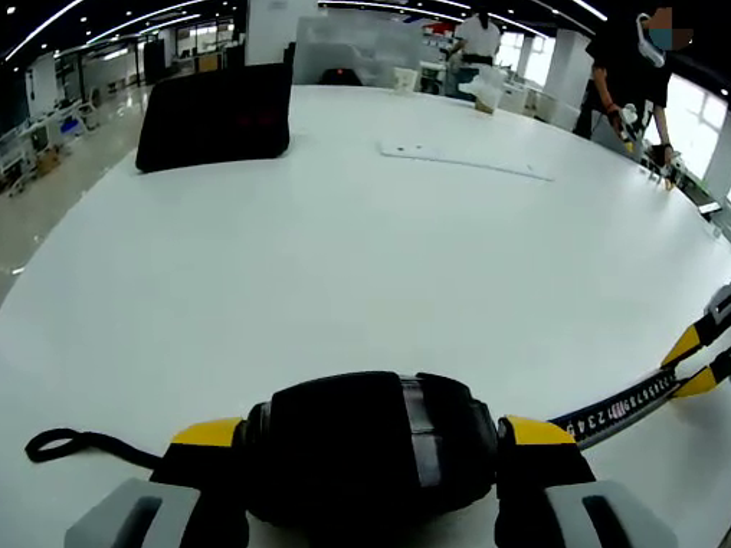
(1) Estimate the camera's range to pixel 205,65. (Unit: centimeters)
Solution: 378.7
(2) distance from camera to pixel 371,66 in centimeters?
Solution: 93.1
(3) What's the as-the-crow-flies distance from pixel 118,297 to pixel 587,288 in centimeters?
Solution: 43.6
